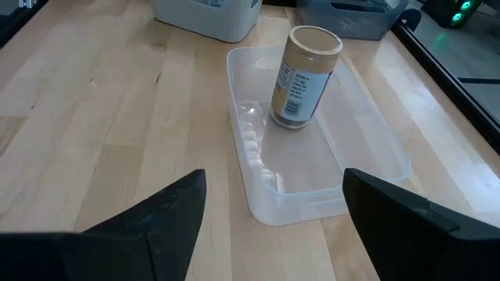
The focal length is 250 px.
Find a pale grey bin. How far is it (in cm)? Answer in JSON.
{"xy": [224, 23], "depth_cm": 42.5}
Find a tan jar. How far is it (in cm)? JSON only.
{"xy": [313, 48], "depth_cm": 26.9}
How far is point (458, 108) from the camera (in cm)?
41.7
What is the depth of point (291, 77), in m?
0.277
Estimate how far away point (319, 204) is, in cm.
22.1
